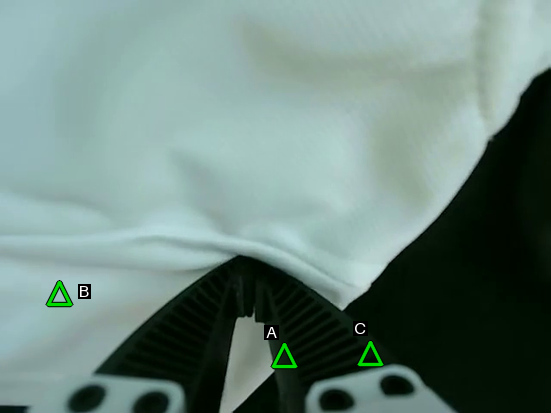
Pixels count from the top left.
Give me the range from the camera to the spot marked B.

The camera is 14.3 cm from the spot marked B.

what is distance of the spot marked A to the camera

Close to 10.1 cm.

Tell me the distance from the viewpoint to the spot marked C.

It's 9.8 cm away.

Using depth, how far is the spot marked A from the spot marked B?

Straight line: 9.1 cm.

